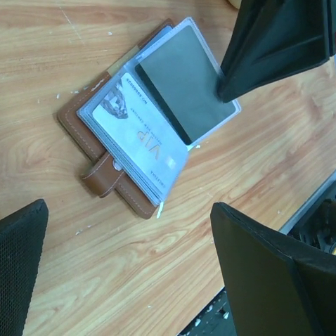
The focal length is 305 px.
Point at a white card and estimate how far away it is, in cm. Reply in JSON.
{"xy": [144, 143], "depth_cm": 23.3}
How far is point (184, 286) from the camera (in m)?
0.261
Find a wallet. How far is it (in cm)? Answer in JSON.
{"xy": [104, 176], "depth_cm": 20.9}
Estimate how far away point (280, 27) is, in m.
0.216
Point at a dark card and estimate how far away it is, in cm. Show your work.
Pixel: (183, 79)
Opposite edges: (162, 44), (218, 124)
Size in the image = √((218 - 162)² + (124 - 44)²) = 98 px
Physical size ≈ 8.4 cm
Depth = focal length · physical size / size in the image = 305 · 8.4 / 98 = 26.1 cm
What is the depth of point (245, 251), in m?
0.107
